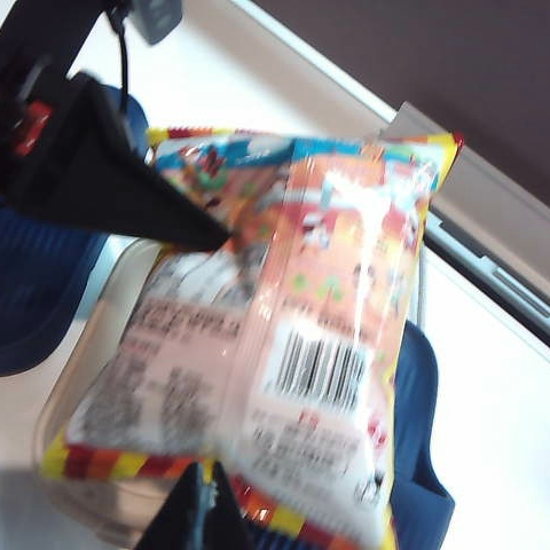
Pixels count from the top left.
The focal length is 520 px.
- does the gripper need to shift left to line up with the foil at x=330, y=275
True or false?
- False
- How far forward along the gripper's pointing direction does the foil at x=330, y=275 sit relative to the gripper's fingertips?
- Approx. 0.099 m
